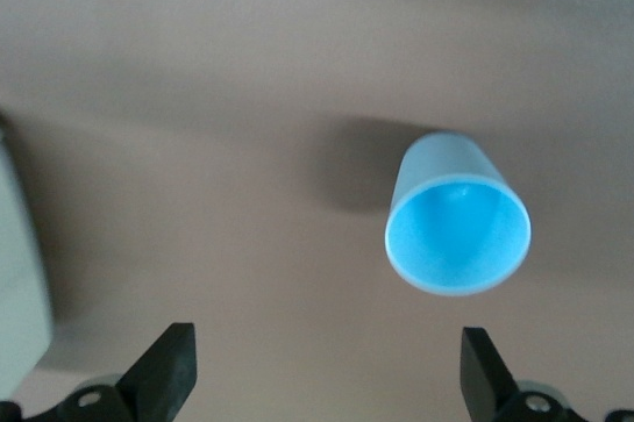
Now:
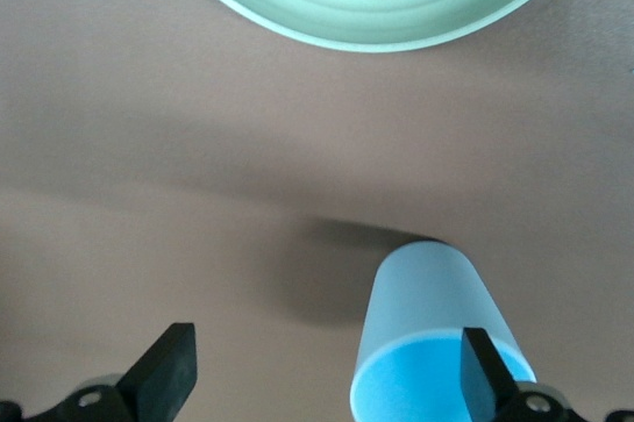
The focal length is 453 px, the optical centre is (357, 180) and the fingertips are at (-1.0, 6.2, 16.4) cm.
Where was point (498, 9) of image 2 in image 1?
out of view
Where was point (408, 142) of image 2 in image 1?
[423, 50]
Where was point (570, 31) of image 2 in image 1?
out of view
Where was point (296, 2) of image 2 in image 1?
out of view
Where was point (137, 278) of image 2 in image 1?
[204, 183]
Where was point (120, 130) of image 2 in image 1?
[189, 51]
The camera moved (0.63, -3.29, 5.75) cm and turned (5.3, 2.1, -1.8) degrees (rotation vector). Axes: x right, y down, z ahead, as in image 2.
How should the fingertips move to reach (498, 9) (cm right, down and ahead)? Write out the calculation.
Same point in image 1: out of view, so can't triangulate
Depth by eye ≈ 17.0 cm
Right of the camera = (x − centre x) × depth / focal length = (498 − 357) × 17.0 / 453 = 5.3 cm
Down from the camera = (y − centre y) × depth / focal length = (9 − 180) × 17.0 / 453 = -6.4 cm
Offset = (right, down, depth) − fingertips = (5.3, -6.4, 17.0) − (-1.0, 6.2, 16.4) = (6.3, -12.6, 0.6) cm
If I closed now, would that point be between the fingertips? no
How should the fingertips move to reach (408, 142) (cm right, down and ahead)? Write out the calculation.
Same point in image 1: (423, 50)
Lens distortion: small
Without the rotation = (423, 50) rotated by (-5.3, -2.1, 1.8) degrees = (408, 97)
Parallax in y = 97 − 142 = -45 px
Pixels from centre = 97 − 180 = -83 px
Depth = (focal length × move down − pixels from centre × move ahead) / parallax = (453 × (-3.29) − (-83) × 5.75) / (-45) = (-1490.37 − (-477.25)) / (-45) = -1013.12 / (-45) = 22.5 cm
Right of the camera = (x − centre x) × depth / focal length = (408 − 357) × 22.5 / 453 = 2.5 cm
Down from the camera = (y − centre y) × depth / focal length = (142 − 180) × 22.5 / 453 = -1.9 cm
Offset = (right, down, depth) − fingertips = (2.5, -1.9, 22.5) − (-1.0, 6.2, 16.4) = (3.5, -8.1, 6.1) cm
If I closed now, would that point be between the fingertips? no
